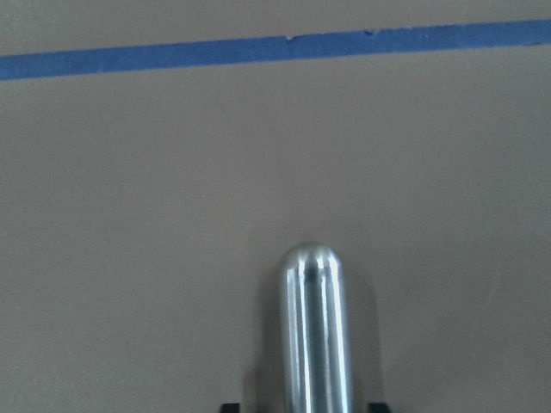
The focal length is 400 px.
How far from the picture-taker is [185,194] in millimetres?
160

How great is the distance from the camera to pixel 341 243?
0.159 m

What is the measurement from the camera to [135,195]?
16.1 cm

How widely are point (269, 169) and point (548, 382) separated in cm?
14.0

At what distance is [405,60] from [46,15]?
0.146 m

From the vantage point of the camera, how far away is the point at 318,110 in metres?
0.160

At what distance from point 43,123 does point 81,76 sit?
0.080 ft

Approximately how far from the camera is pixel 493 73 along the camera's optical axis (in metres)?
0.159

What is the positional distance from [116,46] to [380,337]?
6.20 inches

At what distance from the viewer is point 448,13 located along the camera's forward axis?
159mm

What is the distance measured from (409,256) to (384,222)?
17mm

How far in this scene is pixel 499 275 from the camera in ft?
0.521

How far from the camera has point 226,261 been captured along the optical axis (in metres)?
0.160

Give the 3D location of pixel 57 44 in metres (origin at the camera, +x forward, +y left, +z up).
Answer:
(0.161, 0.088, 0.066)

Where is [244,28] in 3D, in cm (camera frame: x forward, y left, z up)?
(16.0, 1.3, 7.2)

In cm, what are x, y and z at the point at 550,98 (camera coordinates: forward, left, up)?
(15.9, -11.0, 4.4)

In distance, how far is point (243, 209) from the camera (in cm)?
16.0

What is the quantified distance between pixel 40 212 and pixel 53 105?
0.044 metres
